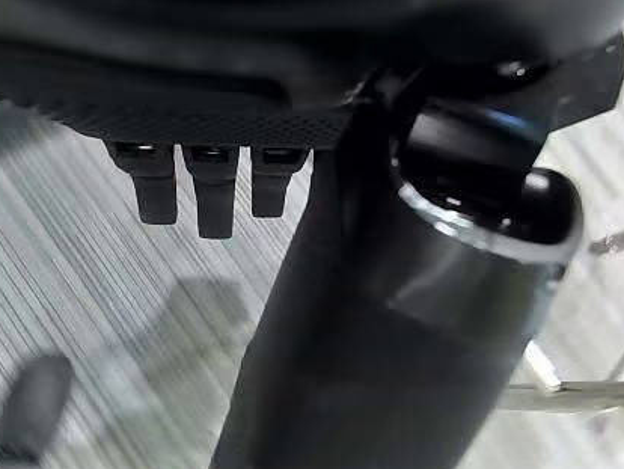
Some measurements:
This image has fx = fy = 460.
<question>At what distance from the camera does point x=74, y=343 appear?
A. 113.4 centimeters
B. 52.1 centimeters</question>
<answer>B</answer>
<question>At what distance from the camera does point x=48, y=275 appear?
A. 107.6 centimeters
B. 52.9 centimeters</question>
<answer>B</answer>
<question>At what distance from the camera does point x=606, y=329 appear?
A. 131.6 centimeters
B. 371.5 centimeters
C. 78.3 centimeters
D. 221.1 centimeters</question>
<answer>C</answer>
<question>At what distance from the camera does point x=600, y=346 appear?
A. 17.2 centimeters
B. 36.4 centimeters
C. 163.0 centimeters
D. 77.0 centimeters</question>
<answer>D</answer>
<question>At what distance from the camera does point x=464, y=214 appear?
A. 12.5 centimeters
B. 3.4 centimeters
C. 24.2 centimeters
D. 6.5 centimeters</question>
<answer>D</answer>
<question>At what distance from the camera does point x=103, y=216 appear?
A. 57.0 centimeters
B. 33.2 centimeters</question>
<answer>A</answer>
